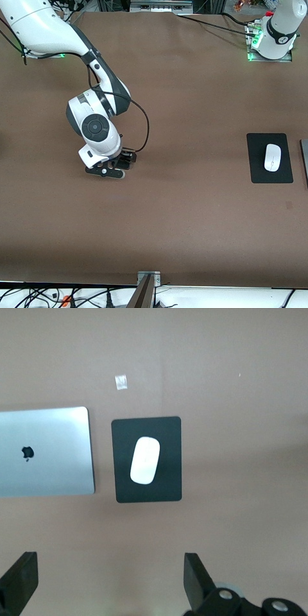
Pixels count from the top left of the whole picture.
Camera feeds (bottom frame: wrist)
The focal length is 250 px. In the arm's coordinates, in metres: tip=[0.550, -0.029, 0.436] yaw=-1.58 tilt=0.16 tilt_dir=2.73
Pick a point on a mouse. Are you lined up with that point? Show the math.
Mouse: pixel (145, 460)
Going straight down, the gripper lands at: (134, 447)
Offset right in the image ≈ 0.026 m
Offset up in the image ≈ -0.032 m
Image right, in the arm's axes = (cos(yaw), sin(yaw)) = (cos(-1.58), sin(-1.58)) = (-0.009, -1.000)
Image up, in the arm's axes = (-sin(yaw), cos(yaw)) = (1.000, -0.009)
Move = offset right × image right + offset up × image up = 0.026 × (-0.009, -1.000) + (-0.032) × (1.000, -0.009) = (-0.032, -0.026) m
Goal = tip + move = (0.550, -0.029) + (-0.032, -0.026) = (0.518, -0.055) m
Distance to move = √((-0.032)² + (-0.026)²) = 0.041 m
Lined up (within 0.02 m)? 0.041 ≥ 0.02, so no
